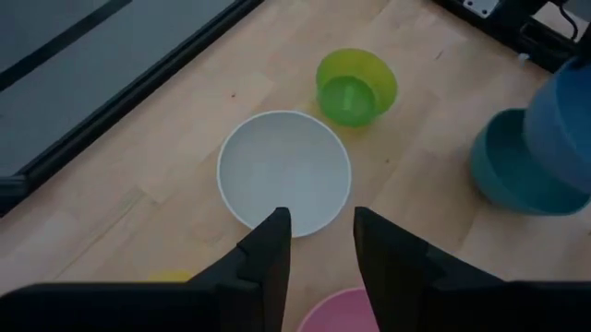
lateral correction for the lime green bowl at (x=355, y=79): Right.
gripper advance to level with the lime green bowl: 40.1 cm.
